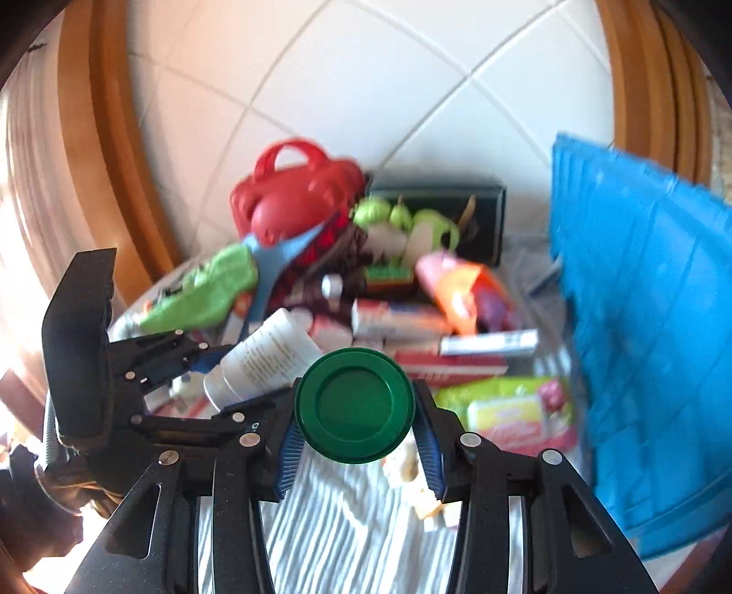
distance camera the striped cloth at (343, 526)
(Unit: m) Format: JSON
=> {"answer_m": 0.215}
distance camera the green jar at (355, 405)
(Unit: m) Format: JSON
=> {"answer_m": 0.098}
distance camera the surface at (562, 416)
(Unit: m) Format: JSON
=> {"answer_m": 0.235}
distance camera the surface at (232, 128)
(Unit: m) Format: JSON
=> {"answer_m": 0.616}
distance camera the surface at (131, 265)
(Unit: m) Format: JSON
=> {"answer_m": 0.768}
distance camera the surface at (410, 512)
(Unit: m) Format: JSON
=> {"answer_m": 0.216}
